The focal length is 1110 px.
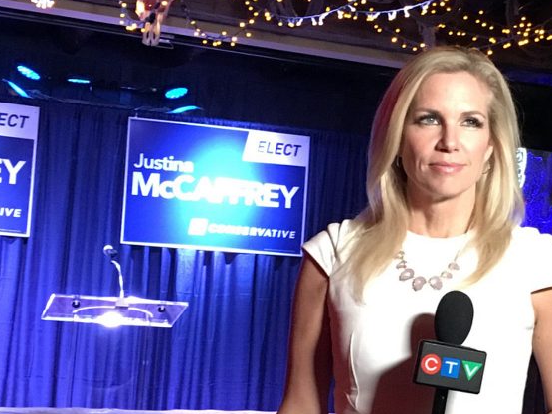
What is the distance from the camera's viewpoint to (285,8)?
16.8ft

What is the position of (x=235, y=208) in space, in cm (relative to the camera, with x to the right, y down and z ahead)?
(-26, 1, 713)

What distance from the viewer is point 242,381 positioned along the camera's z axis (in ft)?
24.0

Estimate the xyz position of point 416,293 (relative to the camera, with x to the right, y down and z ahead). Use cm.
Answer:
(18, 11, 142)

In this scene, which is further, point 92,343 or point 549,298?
point 92,343

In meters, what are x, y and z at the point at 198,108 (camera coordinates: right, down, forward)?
(-0.50, -0.64, 7.19)

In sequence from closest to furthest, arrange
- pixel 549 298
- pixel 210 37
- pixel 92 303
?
pixel 549 298, pixel 92 303, pixel 210 37

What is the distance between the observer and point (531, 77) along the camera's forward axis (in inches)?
284

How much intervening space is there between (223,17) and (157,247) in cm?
167

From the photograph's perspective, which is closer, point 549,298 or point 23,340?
point 549,298

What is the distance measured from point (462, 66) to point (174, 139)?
18.3 ft

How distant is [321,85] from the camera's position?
775cm

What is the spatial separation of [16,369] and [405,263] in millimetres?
5675

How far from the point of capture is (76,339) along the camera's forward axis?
22.7ft

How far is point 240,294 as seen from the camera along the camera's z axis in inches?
287

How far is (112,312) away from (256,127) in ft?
7.64

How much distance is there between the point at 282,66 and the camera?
7520 millimetres

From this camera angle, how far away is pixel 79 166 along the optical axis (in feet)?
22.6

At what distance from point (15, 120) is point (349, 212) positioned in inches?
92.8

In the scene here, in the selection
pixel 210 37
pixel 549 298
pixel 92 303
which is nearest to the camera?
pixel 549 298

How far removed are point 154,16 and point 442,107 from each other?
3788 mm

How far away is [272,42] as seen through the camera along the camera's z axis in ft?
21.5

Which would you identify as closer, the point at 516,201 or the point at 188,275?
the point at 516,201
